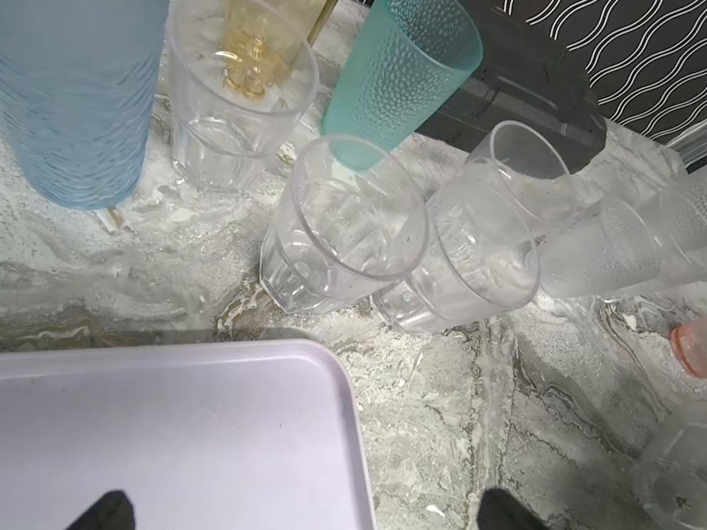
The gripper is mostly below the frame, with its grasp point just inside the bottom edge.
1. right shift needed to reach the tall blue tumbler @ (x=59, y=19)? (Y/N)
N.
2. Looking through the gripper camera, what's the vertical distance between the gripper's aim line and the tall blue tumbler @ (x=59, y=19), in centimeters? Roughly is fine.
Up 10 cm.
3. find the forward offset of the tall blue tumbler @ (x=59, y=19) from the fingertips along the approach axis
In centimeters, please. Roughly is fine.
Approx. 9 cm.
